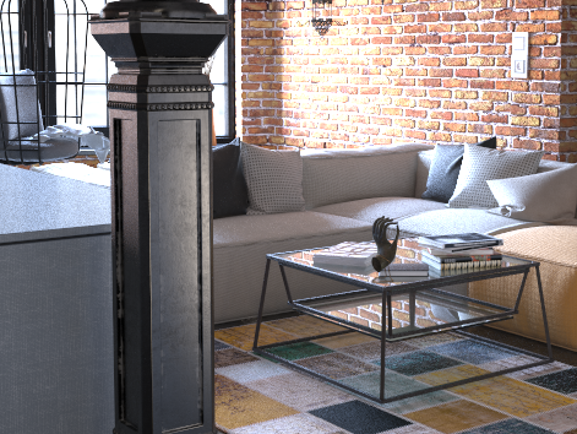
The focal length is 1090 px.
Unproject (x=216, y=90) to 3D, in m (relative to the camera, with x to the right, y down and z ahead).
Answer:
(-3.00, -5.30, 45.53)

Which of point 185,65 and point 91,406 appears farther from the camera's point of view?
point 91,406

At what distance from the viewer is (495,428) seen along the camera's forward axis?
348cm

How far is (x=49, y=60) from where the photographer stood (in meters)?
8.04

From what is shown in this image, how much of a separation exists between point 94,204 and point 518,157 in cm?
331

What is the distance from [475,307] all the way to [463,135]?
233cm

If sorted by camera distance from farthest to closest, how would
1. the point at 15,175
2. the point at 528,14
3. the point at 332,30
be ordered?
the point at 332,30 > the point at 528,14 > the point at 15,175

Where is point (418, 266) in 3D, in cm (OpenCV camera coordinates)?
(47, 18, 393)

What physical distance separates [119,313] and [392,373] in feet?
6.97

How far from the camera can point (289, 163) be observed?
5.68 meters

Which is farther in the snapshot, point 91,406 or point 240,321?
point 240,321

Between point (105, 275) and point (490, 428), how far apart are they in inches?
64.2

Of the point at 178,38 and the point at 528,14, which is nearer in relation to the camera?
the point at 178,38

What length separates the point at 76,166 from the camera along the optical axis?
5.31 m

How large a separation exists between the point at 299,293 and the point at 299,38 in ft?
10.5

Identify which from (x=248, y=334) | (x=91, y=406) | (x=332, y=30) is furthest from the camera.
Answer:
(x=332, y=30)

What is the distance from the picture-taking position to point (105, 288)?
2.35m

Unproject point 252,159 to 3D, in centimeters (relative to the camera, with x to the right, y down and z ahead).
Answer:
(-18, -29, 550)

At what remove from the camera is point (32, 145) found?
6.28 meters

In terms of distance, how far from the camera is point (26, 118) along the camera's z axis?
21.6 feet

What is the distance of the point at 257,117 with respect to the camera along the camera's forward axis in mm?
8243

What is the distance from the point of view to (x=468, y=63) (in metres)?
6.37

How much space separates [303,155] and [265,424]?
2.63 meters
